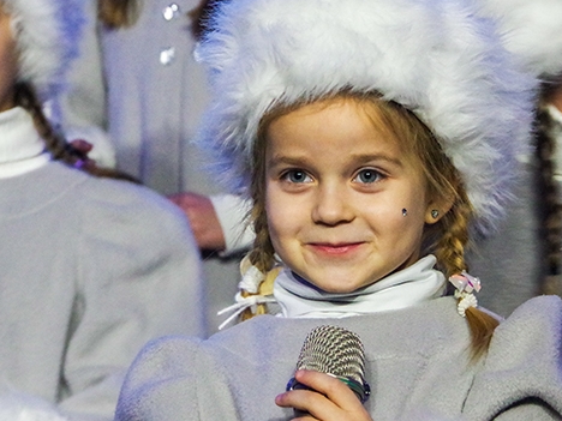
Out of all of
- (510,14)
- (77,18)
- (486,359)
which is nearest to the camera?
(486,359)

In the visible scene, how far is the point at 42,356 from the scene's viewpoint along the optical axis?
5.32 m

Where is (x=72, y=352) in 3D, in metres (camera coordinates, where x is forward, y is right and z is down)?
(5.37, -0.39, 0.27)

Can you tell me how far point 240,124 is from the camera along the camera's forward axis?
4310mm

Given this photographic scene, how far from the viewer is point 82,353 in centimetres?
537

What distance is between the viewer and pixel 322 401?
355 centimetres

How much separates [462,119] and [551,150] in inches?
38.9

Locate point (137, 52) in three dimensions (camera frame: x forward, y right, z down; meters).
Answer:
(6.72, -0.34, -0.37)

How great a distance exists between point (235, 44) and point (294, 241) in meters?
0.38

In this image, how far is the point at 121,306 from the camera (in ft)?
17.8

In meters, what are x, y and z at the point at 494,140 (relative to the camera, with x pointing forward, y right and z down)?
(4.30, 0.32, -0.11)

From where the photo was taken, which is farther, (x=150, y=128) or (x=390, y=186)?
(x=150, y=128)

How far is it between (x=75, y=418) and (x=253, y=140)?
1054 mm

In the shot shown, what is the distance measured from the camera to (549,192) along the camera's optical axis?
5.08 meters

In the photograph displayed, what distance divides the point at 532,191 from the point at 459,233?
840mm

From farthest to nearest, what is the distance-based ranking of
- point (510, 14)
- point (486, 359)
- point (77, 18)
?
point (77, 18)
point (510, 14)
point (486, 359)

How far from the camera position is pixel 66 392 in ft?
17.8

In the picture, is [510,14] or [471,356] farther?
[510,14]

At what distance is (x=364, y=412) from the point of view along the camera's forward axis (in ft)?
11.9

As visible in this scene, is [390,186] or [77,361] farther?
[77,361]

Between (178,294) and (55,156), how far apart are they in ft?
1.43

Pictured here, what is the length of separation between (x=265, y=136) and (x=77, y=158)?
1568mm

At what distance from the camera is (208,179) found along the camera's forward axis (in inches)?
258
